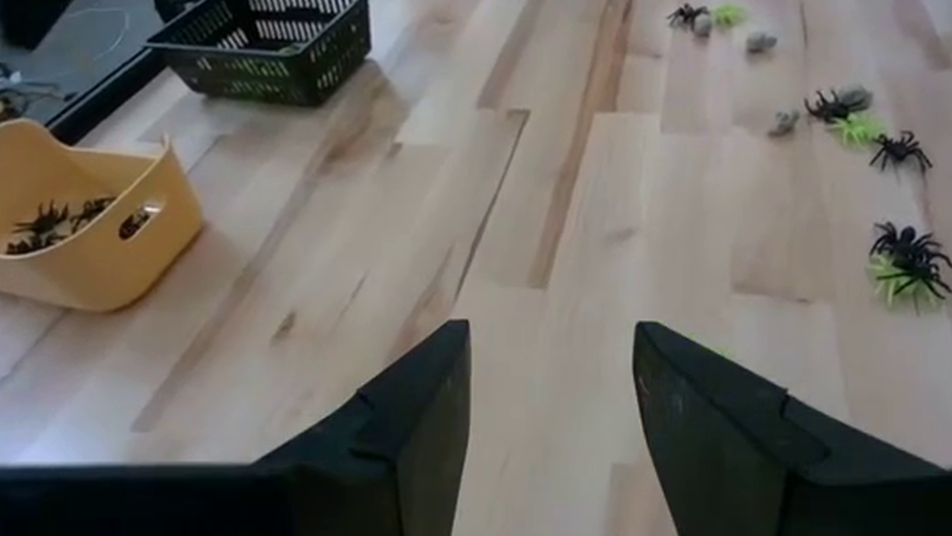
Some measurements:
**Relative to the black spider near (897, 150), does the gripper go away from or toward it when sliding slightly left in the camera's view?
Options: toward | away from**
away from

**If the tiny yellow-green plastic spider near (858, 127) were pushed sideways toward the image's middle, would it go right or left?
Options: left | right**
left

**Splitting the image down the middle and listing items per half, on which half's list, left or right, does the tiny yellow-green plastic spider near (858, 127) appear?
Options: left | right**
right

